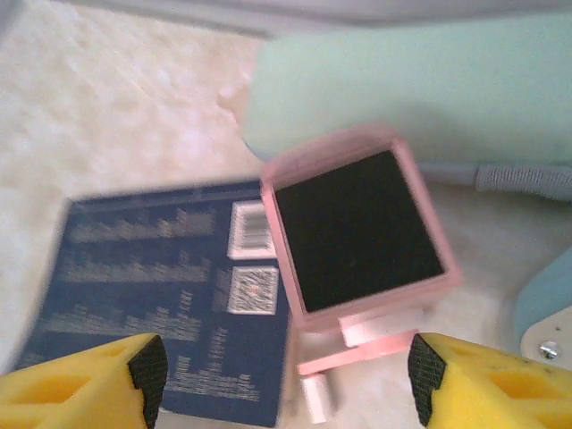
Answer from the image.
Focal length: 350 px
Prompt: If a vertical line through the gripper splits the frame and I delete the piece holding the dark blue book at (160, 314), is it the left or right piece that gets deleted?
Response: Left

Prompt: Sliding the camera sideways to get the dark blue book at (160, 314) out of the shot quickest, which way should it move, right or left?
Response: Right

